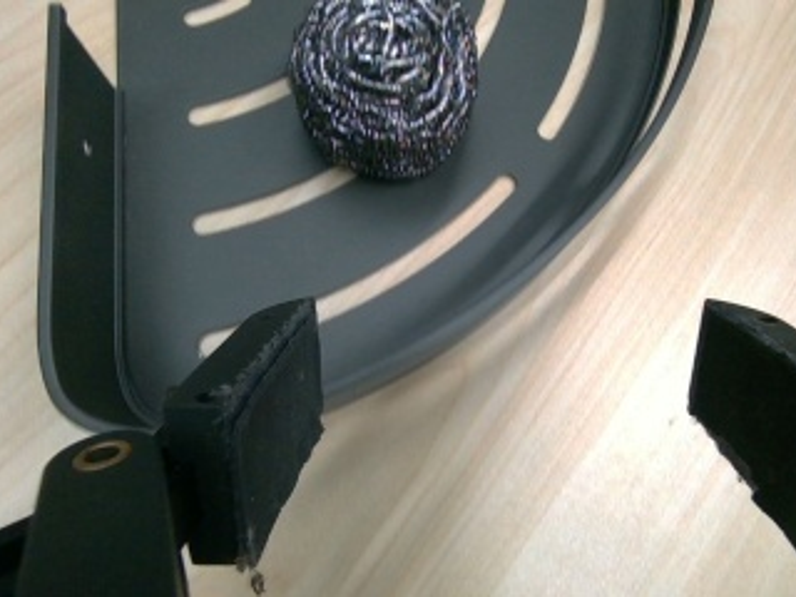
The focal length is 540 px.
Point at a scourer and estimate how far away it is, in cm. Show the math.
Location: (384, 83)
Opposite edges: (294, 90), (476, 90)
Size in the image = 476 - 294 = 182 px
Actual size ≈ 5.4 cm
Distance from the camera = focal length × actual size / size in the image = 540 × 5.4 / 182 = 16.0 cm
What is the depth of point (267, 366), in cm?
7.7
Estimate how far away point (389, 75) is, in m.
0.15
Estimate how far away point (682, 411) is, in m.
0.18
